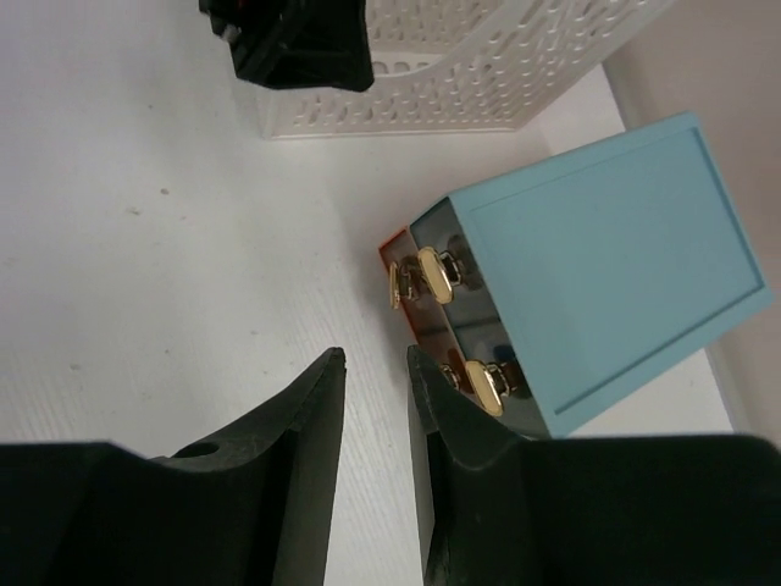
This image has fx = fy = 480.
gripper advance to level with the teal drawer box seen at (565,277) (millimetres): 124
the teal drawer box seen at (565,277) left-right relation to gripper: right
